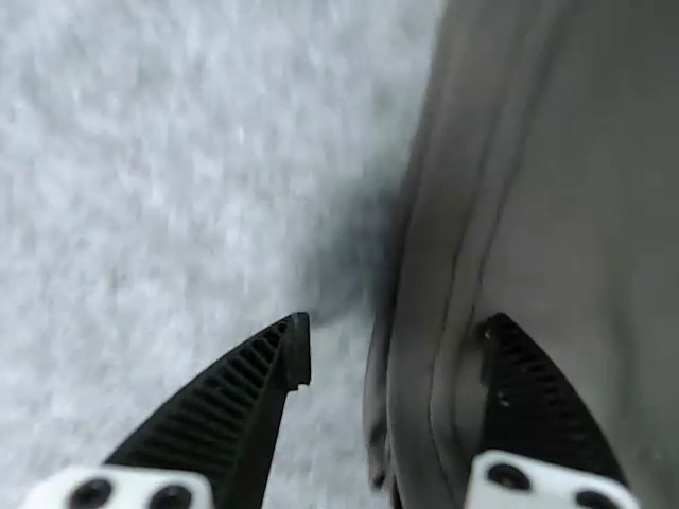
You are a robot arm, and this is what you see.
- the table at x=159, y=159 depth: 11cm
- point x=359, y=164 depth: 11cm
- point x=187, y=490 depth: 7cm
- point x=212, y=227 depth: 12cm
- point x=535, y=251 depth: 13cm
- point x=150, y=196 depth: 12cm
